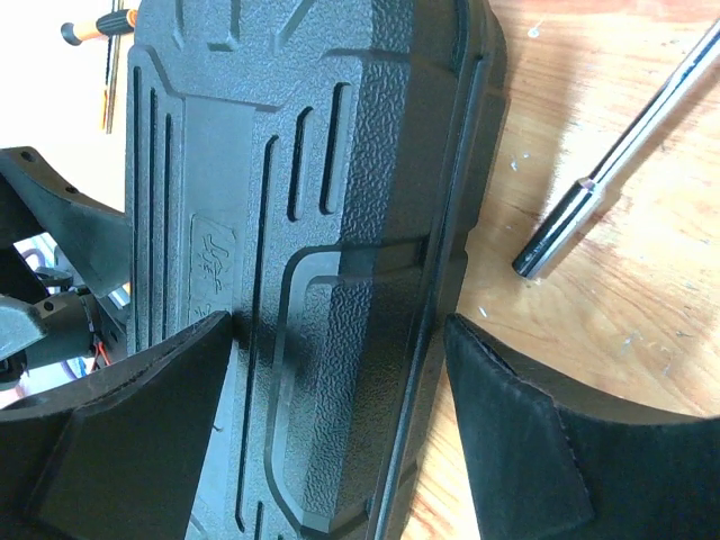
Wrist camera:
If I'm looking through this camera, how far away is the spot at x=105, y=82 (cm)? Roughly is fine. 34
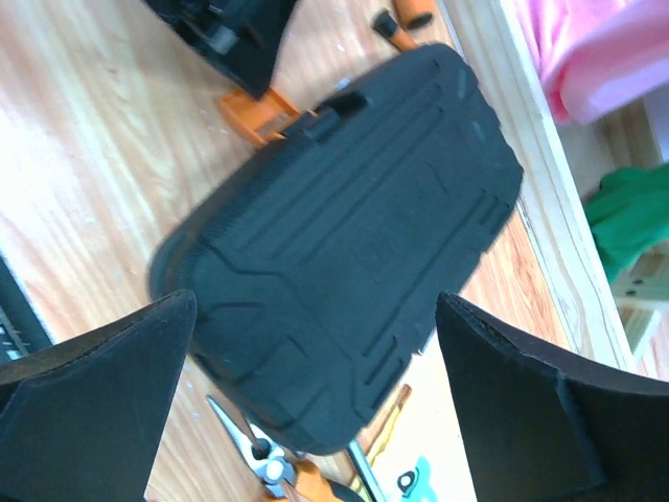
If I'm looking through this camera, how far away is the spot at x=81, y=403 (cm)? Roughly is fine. 8
